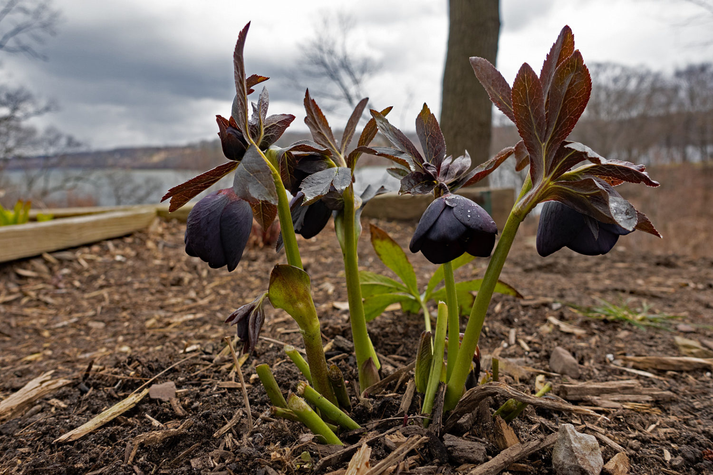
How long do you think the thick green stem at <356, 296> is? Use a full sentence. The longest side of the thick green stem at <356, 296> is approximately 124 millimeters.
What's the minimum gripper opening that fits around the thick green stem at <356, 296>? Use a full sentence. Width-wise, the thick green stem at <356, 296> comes in at 8 millimeters.
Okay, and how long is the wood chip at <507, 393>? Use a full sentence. Tip to tip, the wood chip at <507, 393> measures about 83 millimeters.
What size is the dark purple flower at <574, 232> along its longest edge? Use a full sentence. The longest side of the dark purple flower at <574, 232> is approximately 49 millimeters.
